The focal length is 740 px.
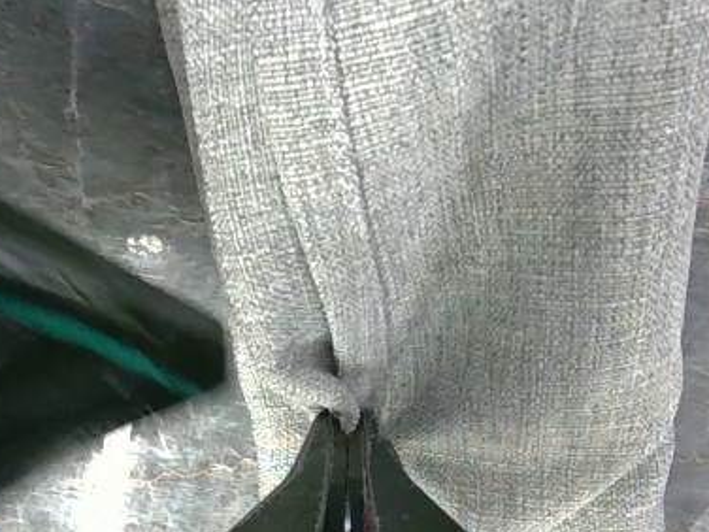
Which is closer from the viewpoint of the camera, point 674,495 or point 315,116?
point 315,116

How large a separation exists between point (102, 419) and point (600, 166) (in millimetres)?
86

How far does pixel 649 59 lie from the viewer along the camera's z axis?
113 millimetres

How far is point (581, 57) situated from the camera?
116 millimetres

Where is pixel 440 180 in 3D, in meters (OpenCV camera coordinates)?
(0.015, -0.014, 0.126)

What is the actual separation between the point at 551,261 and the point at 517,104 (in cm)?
2.7

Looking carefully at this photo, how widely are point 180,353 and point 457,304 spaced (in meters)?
0.05

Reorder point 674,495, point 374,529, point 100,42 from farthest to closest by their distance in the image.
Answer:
point 674,495, point 100,42, point 374,529

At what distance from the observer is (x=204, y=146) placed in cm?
12.6

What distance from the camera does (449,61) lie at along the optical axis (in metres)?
0.12

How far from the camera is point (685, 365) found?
0.14m

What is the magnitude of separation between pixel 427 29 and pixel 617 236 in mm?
46

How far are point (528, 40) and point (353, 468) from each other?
0.07 meters

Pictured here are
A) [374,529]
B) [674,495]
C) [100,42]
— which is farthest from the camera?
[674,495]

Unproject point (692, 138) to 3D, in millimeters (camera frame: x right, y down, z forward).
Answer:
(53, -20, 116)

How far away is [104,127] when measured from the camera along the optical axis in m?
0.14

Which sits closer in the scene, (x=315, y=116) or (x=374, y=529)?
(x=374, y=529)

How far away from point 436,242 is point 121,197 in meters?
0.06

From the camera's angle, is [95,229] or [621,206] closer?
[621,206]

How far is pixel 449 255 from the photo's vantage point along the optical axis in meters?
0.13

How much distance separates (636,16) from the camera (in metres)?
0.11

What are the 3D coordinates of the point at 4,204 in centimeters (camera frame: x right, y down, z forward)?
(-4.7, -0.8, 10.0)

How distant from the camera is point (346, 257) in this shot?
0.13 metres
